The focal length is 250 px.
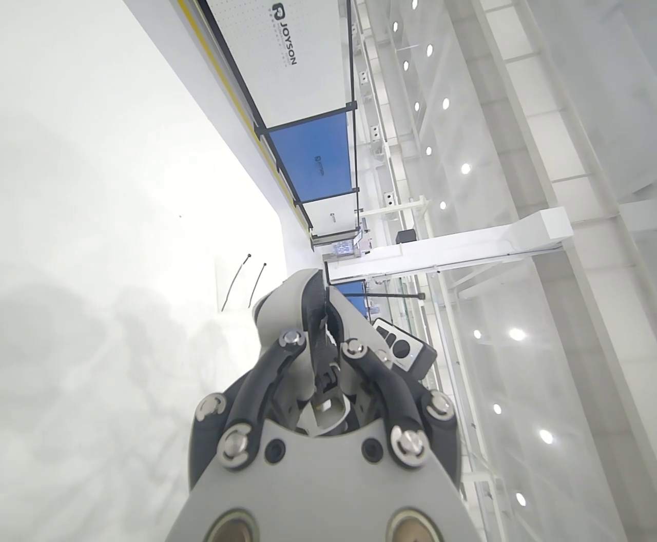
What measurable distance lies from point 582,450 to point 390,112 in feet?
20.911

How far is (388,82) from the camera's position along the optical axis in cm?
499.5

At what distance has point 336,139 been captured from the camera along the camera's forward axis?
2.210 m

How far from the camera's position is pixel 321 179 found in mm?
2761

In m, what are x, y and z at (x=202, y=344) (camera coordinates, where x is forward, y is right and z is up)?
(0.293, -0.155, -0.074)

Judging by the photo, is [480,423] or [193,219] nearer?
[193,219]

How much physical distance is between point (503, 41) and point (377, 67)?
314.7cm

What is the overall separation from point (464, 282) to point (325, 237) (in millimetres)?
2724

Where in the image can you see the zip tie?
(400, 297)

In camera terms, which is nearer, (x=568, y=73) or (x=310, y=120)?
(x=310, y=120)

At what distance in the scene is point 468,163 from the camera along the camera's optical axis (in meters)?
3.659

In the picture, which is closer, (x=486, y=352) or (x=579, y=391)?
(x=579, y=391)

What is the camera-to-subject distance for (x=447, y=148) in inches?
158.43

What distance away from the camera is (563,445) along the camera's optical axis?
2.648 m

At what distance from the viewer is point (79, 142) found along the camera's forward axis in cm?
18.1

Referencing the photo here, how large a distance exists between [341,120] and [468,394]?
15.987 feet

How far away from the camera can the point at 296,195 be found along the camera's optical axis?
9.907 feet

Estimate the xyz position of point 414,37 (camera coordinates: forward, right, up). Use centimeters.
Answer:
(424.9, 169.2, 466.9)
